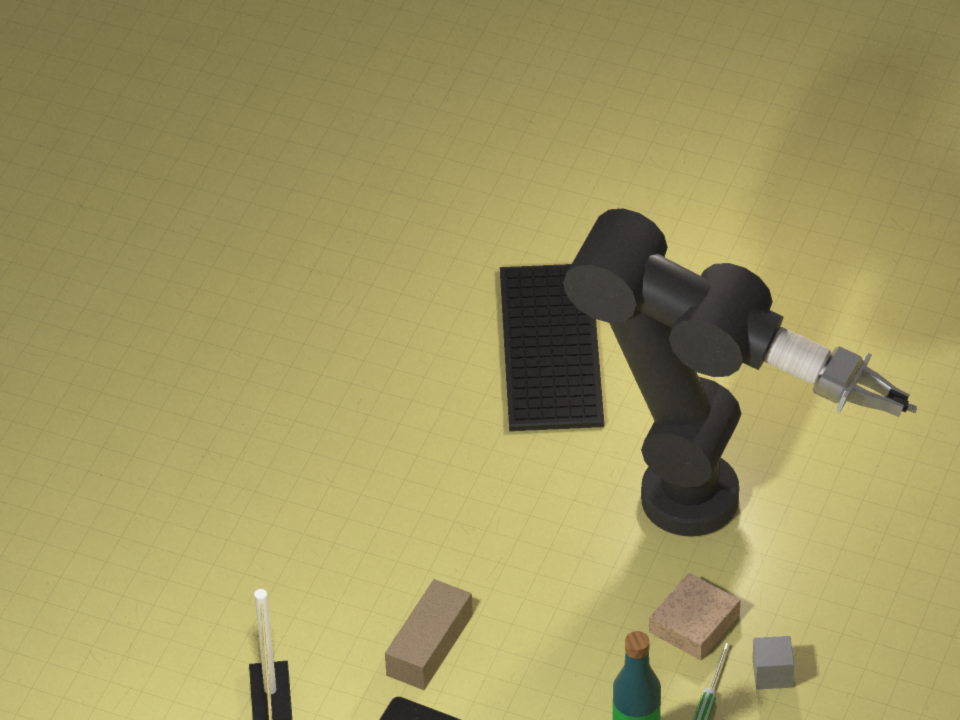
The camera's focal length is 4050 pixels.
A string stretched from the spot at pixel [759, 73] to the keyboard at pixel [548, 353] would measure 0.65 metres.
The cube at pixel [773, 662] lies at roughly 5.18 metres from the camera.
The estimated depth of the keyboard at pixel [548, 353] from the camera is 5.60 metres.
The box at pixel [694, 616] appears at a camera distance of 5.25 metres.
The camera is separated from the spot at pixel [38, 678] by 5.25 metres.
